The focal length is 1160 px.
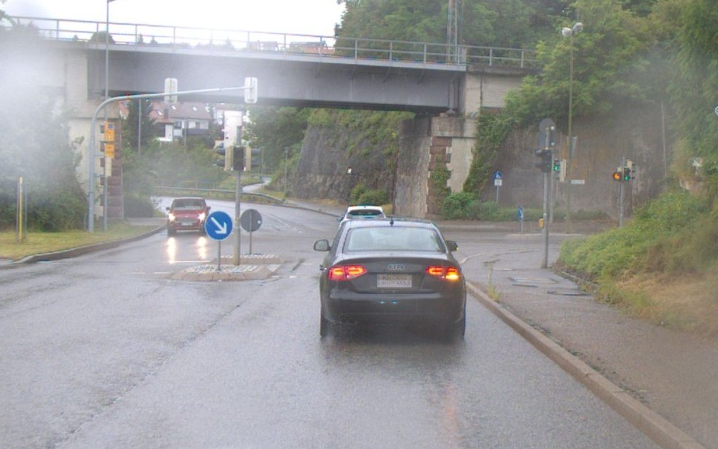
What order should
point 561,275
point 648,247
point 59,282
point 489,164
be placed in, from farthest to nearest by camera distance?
point 489,164 → point 561,275 → point 59,282 → point 648,247

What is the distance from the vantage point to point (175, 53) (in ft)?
199

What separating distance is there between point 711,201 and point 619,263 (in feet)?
12.3

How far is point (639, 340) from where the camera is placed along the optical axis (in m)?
13.5

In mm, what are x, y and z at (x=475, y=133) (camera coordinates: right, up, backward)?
(6466, 4808, -64230)

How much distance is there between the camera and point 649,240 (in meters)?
23.6

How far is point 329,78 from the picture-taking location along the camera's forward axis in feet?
209

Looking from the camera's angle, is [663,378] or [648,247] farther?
[648,247]

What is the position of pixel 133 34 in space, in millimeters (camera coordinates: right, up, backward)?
(-11545, 9268, -60020)

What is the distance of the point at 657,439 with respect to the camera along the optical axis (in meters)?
7.96

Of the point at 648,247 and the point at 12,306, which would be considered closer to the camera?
the point at 12,306

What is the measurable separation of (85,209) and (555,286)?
36125mm

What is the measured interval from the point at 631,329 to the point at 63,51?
1942 inches

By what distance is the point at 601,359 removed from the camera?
37.8 feet

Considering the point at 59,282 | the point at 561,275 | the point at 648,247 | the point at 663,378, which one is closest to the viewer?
the point at 663,378

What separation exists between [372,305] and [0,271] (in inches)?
671

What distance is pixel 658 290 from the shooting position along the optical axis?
18551mm

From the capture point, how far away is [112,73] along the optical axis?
2413 inches

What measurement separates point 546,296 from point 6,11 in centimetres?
4088

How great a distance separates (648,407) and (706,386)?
142 centimetres

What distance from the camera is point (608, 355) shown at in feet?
39.0

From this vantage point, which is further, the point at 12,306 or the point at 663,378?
the point at 12,306

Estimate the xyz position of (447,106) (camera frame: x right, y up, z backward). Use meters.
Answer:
(4.97, 6.32, -65.12)
